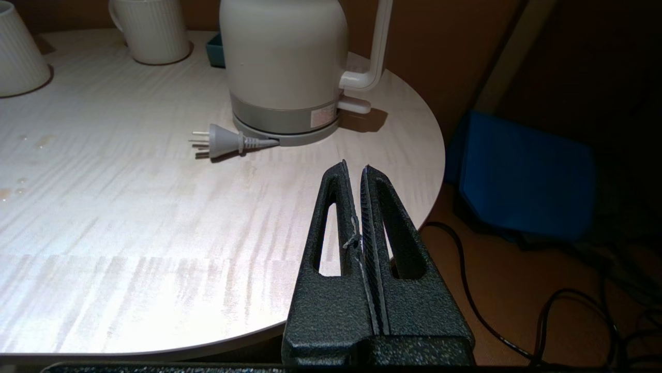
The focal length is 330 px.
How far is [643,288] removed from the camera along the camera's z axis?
59.5cm

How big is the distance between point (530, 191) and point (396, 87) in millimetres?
373

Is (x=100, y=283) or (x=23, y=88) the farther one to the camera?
(x=23, y=88)

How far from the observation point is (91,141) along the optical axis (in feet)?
1.25

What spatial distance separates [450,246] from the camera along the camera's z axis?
653 mm

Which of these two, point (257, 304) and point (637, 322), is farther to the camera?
point (637, 322)

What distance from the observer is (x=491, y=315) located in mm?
556

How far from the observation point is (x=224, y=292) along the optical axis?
257 mm

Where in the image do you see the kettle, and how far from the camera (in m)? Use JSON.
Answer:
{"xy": [284, 62], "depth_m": 0.320}

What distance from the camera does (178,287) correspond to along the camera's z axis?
0.26 metres

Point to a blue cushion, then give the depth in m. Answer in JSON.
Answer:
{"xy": [522, 175], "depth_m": 0.673}

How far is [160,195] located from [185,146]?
77 mm

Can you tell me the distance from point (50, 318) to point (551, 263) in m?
0.74

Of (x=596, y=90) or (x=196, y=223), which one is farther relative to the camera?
(x=596, y=90)

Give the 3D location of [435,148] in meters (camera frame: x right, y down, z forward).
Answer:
(0.125, -0.047, 0.404)

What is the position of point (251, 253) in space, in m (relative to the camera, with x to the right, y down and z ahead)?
(-0.070, 0.056, 0.284)

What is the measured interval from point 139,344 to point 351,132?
30.3 centimetres

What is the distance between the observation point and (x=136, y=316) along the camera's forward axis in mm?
240

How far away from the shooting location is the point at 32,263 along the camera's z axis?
0.874 feet
